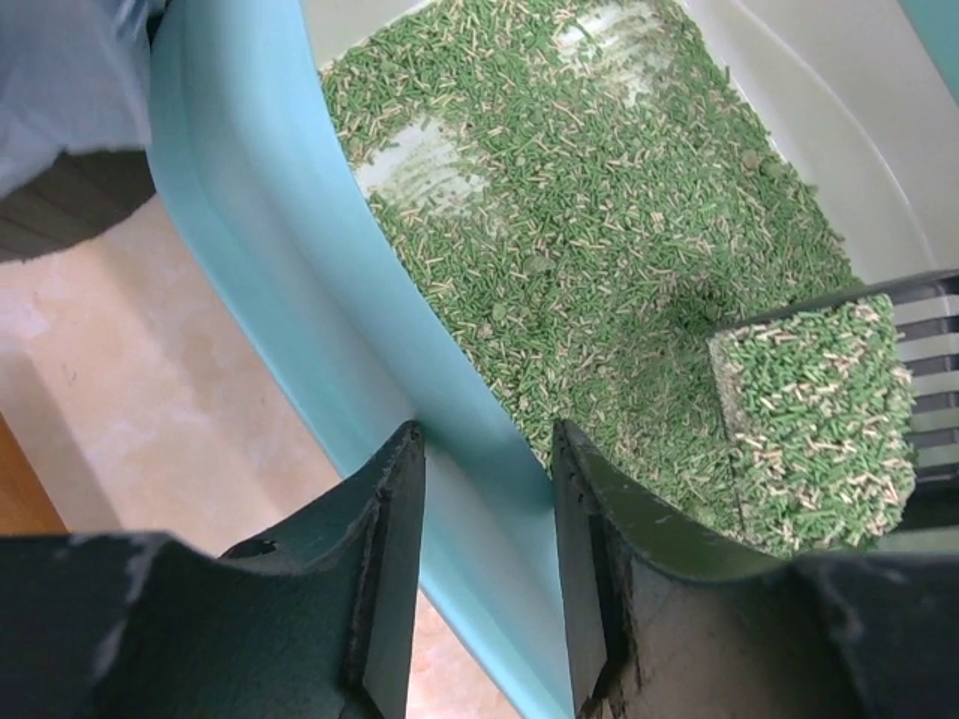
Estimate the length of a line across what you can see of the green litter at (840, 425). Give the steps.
Actual size ≈ 7.0 cm
Edges: (732, 442), (910, 415)
Apparent size = √((910 - 732)² + (442 - 415)²) = 180 px
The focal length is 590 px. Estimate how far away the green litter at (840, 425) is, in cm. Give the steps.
Depth = focal length × actual size / apparent size = 590 × 7.0 / 180 = 22.9 cm
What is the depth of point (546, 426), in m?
0.28
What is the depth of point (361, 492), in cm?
9.7
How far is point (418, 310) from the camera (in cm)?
13.4
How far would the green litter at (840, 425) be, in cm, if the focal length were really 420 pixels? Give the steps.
Depth = focal length × actual size / apparent size = 420 × 7.0 / 180 = 16.3 cm
